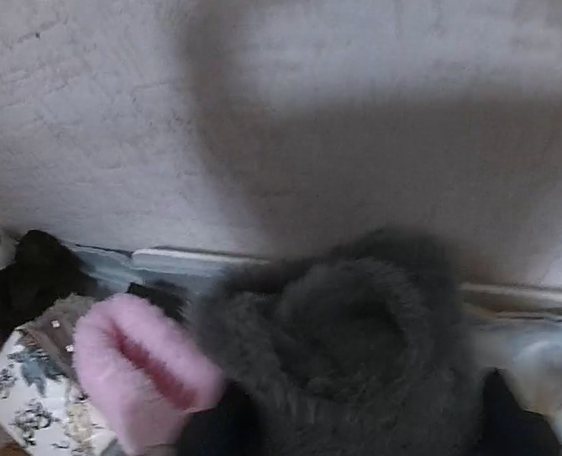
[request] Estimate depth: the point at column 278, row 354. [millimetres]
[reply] 103 millimeters
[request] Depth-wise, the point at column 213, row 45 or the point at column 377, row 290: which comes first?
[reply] the point at column 213, row 45
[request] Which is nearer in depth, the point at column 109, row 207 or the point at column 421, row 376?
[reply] the point at column 421, row 376
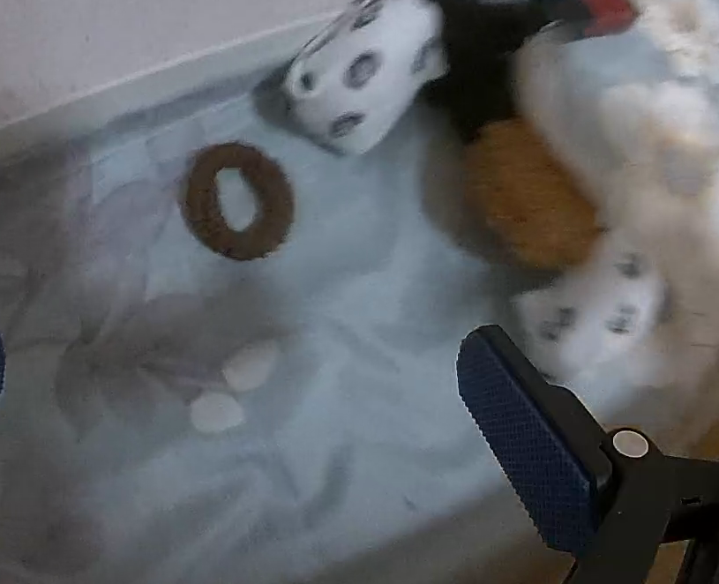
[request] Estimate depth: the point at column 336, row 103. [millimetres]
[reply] 192 millimeters
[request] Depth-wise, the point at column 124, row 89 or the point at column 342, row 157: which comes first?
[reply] the point at column 124, row 89
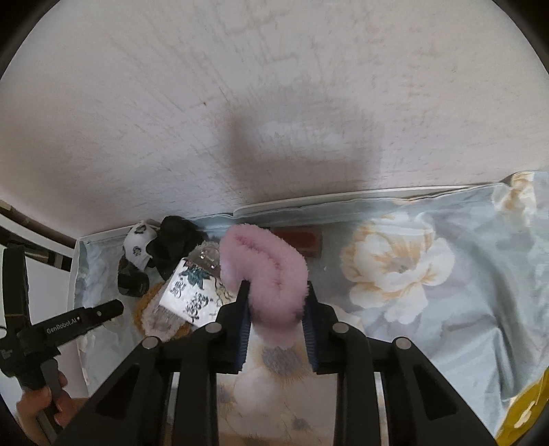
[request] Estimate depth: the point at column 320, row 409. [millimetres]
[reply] 128 millimeters
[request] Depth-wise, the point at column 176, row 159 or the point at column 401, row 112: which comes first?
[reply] the point at column 401, row 112
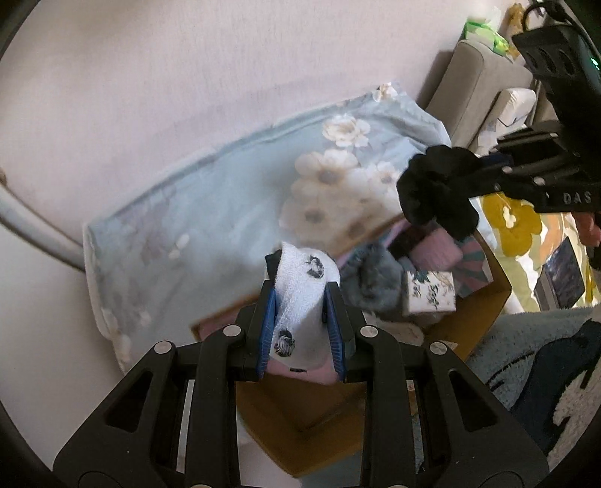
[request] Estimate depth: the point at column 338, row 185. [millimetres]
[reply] 358 millimeters
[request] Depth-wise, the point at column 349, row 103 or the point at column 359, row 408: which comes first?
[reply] the point at column 359, row 408
